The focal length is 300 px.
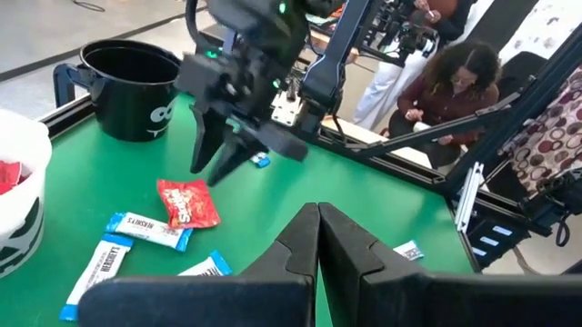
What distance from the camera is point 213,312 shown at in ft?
0.118

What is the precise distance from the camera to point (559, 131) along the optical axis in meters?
2.283

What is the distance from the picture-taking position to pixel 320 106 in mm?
612

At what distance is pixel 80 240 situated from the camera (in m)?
0.329

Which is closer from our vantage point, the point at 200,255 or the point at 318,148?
the point at 200,255

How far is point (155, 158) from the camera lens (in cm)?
46.6

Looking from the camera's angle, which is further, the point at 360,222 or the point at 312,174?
the point at 312,174

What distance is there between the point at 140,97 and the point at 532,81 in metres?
0.656

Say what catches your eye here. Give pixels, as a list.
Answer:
- person (455, 82)

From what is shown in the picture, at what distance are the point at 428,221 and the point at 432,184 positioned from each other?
12.4cm

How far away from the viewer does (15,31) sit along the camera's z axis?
212.9 centimetres

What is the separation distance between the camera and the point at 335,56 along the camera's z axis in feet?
1.814

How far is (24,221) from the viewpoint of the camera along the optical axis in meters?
0.260

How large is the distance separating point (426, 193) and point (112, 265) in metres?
0.616

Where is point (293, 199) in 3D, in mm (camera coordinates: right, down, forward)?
(0, 57, 504)

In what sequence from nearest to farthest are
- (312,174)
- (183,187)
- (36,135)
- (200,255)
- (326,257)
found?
(326,257) → (36,135) → (200,255) → (183,187) → (312,174)

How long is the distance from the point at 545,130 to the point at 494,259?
7.775ft

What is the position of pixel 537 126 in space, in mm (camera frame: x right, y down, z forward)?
(2144, -345, 2549)
